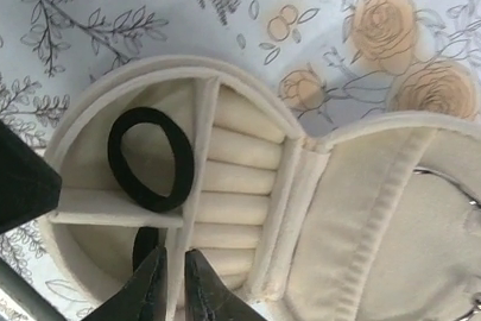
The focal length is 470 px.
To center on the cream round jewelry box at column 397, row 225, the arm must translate right.
